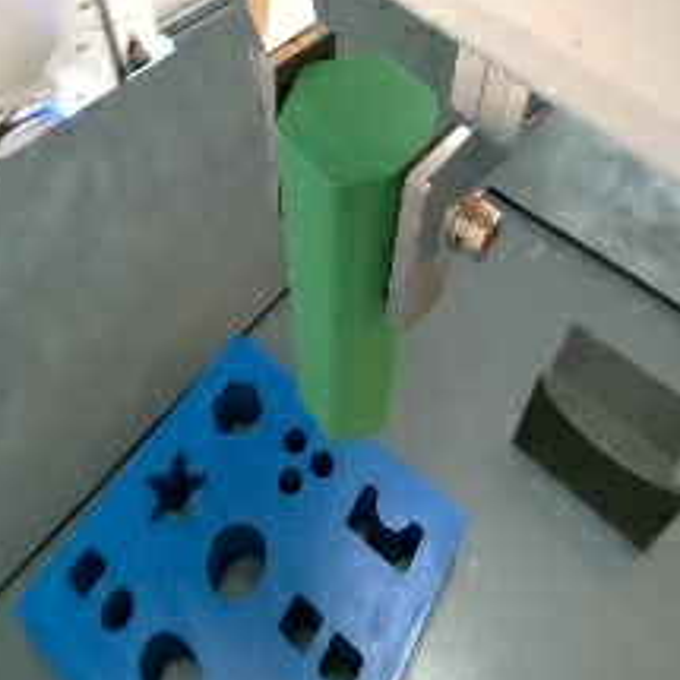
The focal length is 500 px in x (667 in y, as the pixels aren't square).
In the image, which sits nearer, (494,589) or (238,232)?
(494,589)

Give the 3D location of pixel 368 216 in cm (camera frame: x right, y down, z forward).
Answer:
(0.7, -2.2, 11.8)

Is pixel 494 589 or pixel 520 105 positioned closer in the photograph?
pixel 520 105

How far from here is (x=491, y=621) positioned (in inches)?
14.93

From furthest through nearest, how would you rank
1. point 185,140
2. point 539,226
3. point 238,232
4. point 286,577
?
point 539,226
point 238,232
point 185,140
point 286,577

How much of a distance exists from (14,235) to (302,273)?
346 millimetres

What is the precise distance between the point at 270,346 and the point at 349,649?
0.794 ft

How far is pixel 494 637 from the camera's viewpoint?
0.374 meters

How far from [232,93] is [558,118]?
1.233 ft

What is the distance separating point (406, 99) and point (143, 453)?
33.0 centimetres

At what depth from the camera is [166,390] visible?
455 mm

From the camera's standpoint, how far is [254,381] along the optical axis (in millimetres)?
421

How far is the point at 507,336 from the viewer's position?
516mm

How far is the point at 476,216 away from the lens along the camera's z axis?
0.374 feet

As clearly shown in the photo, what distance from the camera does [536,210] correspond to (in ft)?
1.959

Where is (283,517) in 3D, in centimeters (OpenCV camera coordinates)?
(-4.2, 9.8, 36.2)

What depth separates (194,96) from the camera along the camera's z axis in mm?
473

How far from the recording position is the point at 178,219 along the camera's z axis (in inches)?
18.22

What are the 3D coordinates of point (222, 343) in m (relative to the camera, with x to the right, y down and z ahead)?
(-0.117, 0.002, 0.490)

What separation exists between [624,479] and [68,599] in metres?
0.412

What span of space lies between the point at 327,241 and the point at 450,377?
0.384 meters

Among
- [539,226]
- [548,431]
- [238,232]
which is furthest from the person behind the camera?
[539,226]

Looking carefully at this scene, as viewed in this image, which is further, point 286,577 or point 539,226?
point 539,226
